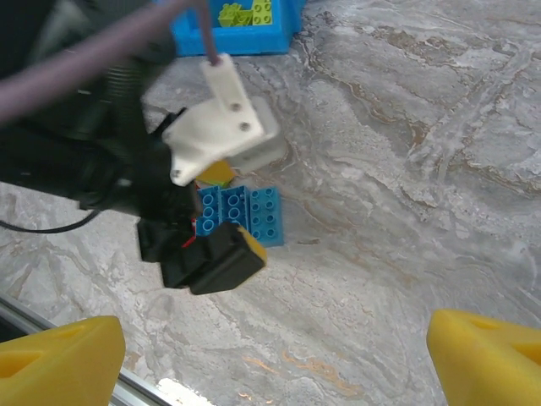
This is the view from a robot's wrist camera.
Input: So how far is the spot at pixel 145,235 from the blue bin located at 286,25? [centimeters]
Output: 34.8
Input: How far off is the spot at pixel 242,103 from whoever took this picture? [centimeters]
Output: 20.5
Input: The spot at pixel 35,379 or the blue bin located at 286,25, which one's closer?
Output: spot at pixel 35,379
